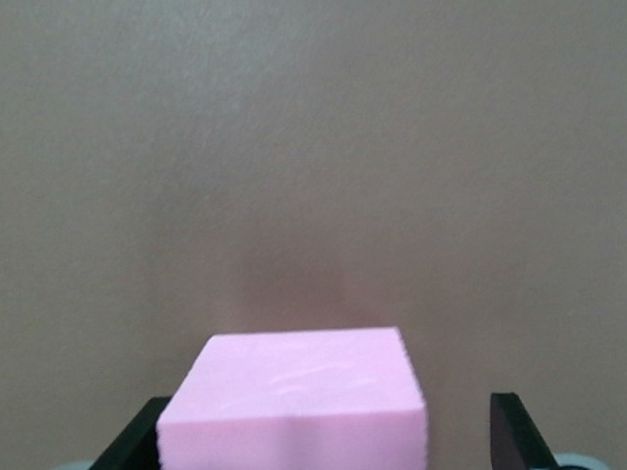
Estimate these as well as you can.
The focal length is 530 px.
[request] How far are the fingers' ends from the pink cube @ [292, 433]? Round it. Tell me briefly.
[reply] Straight-line range from the fingertips to the pink cube @ [292, 433]: 0.05 meters.
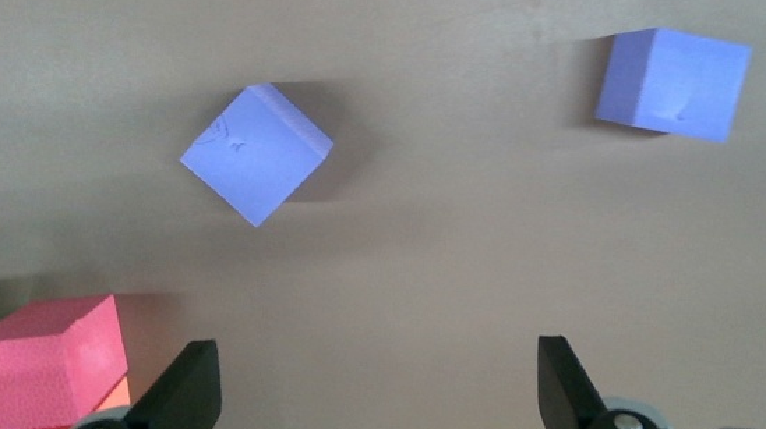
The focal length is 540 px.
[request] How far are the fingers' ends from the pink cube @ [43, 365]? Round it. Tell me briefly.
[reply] Straight-line range from the fingertips to the pink cube @ [43, 365]: 0.28 meters.
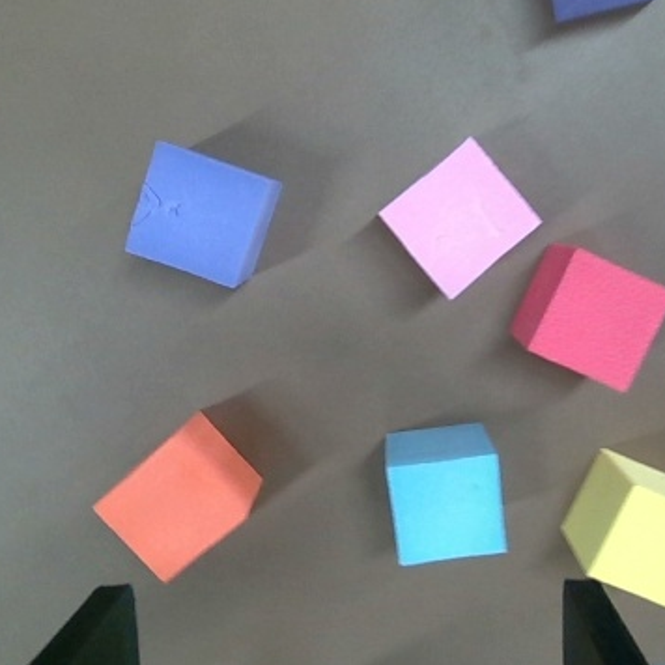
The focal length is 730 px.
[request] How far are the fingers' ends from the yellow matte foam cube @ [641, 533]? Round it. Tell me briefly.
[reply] Straight-line range from the fingertips to the yellow matte foam cube @ [641, 533]: 0.29 meters.
